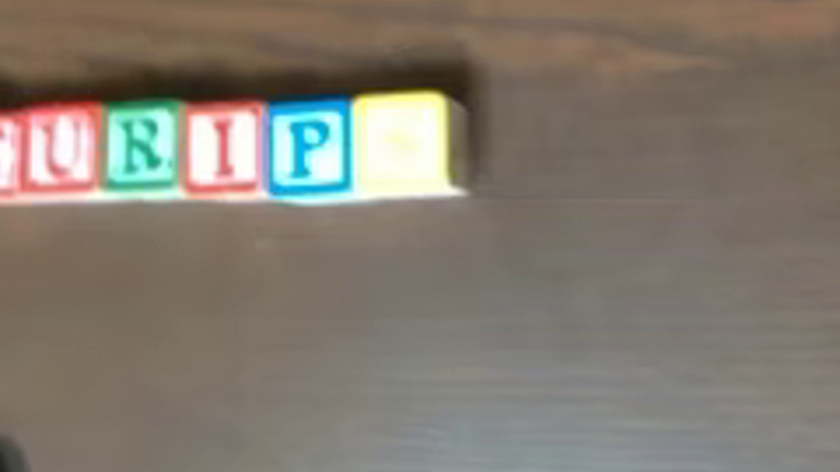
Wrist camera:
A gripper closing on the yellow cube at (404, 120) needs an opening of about 0.033 m.
